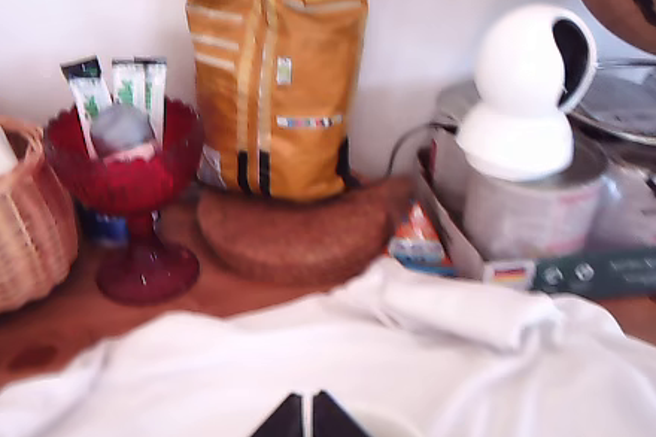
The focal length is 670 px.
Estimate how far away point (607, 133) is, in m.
0.549
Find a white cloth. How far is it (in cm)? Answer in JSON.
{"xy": [570, 433], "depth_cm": 45.7}
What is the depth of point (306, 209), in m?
0.641
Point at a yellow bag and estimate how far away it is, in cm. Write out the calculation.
Location: (276, 12)
Endpoints: (195, 53), (360, 43)
Size in pixels = √((360 - 195)² + (53 - 43)²) = 165 px
Actual size ≈ 14.2 cm
Distance from the camera = focal length × actual size / size in pixels = 670 × 14.2 / 165 = 57.7 cm
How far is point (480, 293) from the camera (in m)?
0.526
